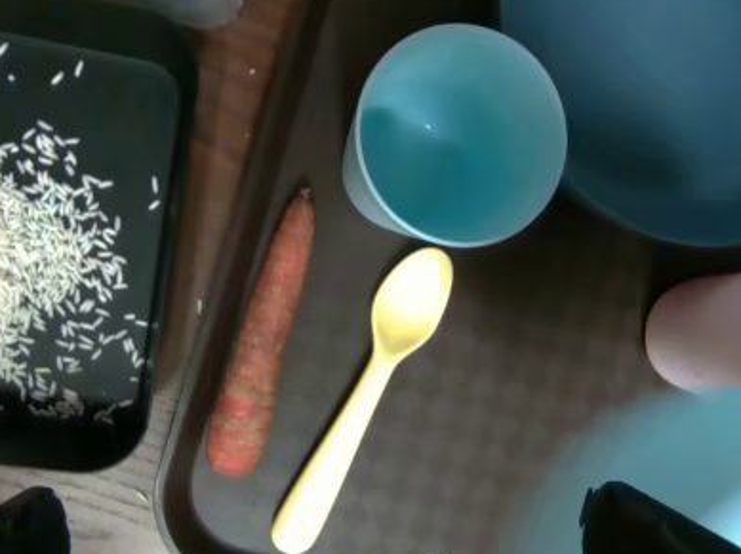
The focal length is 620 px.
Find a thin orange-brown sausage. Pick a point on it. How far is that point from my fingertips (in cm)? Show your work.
Where the fingertips would meet: at (314, 518), depth ≈ 9.5 cm
Thin orange-brown sausage: at (242, 419), depth ≈ 26.8 cm
Ahead = object depth - fingertip depth = 26.8 - 9.5 = 17.3 cm
Right of the fingertips ≈ -3.3 cm
Down from the fingertips ≈ 1.8 cm
Distance = sqrt(ahead^2 + right^2 + down^2) = sqrt(17.3^2 + (-3.3)^2 + 1.8^2) = 17.7 cm
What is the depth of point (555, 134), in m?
0.22
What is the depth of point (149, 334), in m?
0.28
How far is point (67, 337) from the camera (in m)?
0.28
